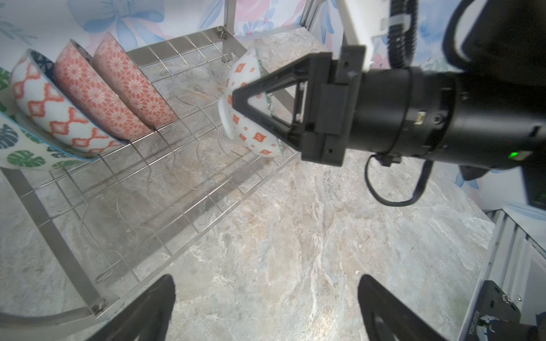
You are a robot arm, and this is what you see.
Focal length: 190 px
> For the next grasp on the blue-triangle bowl at (53,108), shift left or shift right?
left
> How far does the TCP still need to travel forward to reach the level of the blue-triangle bowl at (53,108) in cm? Just the number.
13.0
